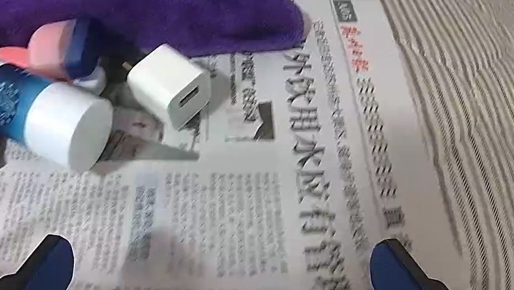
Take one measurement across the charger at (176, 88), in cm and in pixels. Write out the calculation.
True size ≈ 3.7 cm
Opposite edges: (143, 58), (200, 111)
Size in the image = √((200 − 143)² + (111 − 58)²) = 78 px
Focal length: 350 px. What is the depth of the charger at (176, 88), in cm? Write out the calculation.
Depth = focal length × true size / size in the image = 350 × 3.7 / 78 = 16.6 cm
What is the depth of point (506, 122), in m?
0.171
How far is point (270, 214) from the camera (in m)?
0.144
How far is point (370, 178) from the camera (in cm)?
15.1
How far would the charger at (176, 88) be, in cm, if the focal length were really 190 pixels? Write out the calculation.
Depth = focal length × true size / size in the image = 190 × 3.7 / 78 = 9.0 cm
